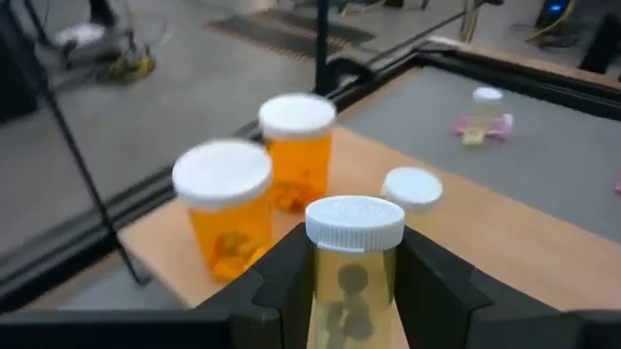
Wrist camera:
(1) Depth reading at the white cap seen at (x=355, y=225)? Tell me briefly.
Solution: Roughly 8.7 cm from the viewpoint.
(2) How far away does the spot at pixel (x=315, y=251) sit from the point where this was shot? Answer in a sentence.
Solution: It's roughly 9.0 cm from the lens.
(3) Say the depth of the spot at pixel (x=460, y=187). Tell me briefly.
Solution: Roughly 27.0 cm from the viewpoint.
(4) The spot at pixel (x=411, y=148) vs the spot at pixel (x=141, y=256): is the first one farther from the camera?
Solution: yes
